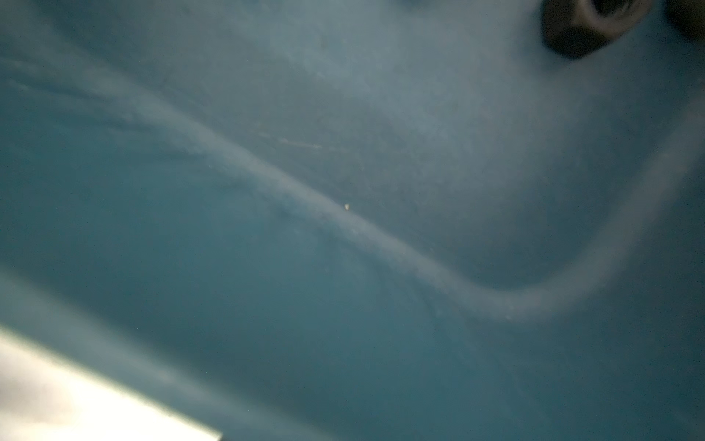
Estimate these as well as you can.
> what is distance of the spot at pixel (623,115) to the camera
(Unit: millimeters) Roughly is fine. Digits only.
80
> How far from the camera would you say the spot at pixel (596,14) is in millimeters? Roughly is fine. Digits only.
66
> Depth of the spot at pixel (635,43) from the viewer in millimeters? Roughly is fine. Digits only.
77
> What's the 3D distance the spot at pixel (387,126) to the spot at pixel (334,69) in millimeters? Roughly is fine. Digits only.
23
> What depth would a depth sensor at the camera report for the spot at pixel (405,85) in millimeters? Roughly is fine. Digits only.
76
